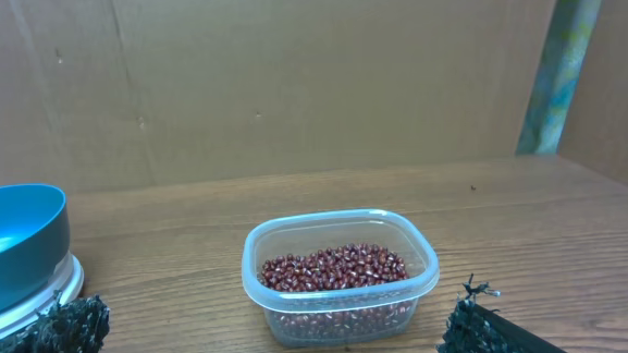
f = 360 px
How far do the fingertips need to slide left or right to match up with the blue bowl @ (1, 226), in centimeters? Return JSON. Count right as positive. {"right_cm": -31.2}
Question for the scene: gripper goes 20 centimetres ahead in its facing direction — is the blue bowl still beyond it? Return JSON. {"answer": true}
